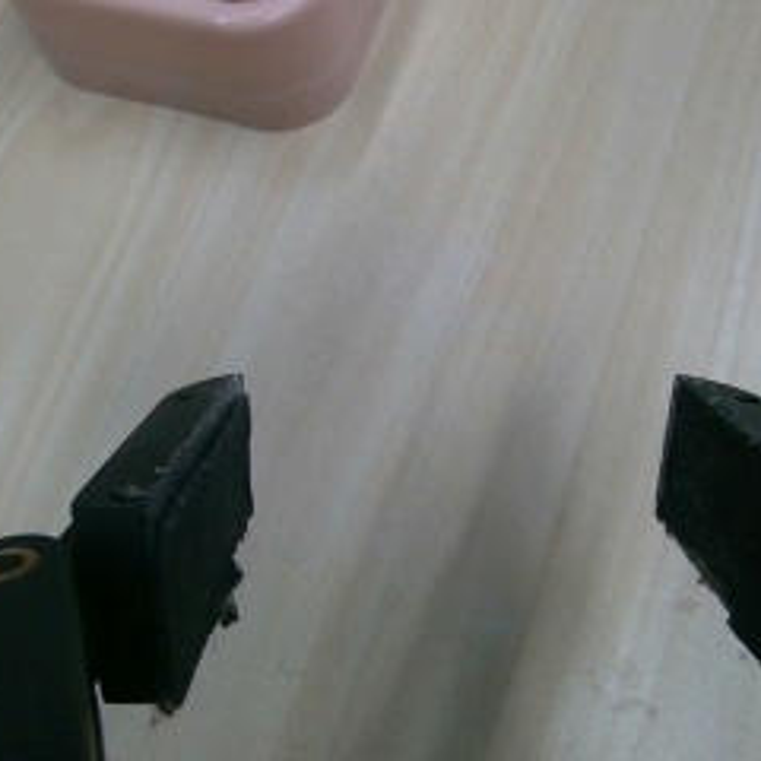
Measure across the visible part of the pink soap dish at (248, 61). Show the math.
Real size ≈ 7.6 cm
Opposite edges: (52, 65), (359, 65)
Apparent size = 359 − 52 = 307 px
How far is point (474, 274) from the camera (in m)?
0.160
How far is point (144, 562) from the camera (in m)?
0.068
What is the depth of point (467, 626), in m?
0.141
